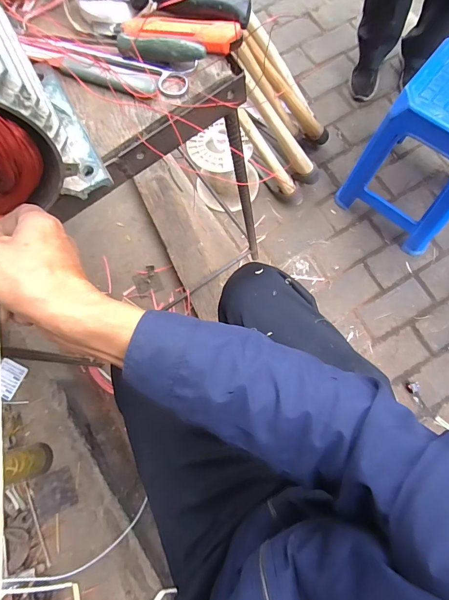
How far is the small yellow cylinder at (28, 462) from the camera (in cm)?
68.3
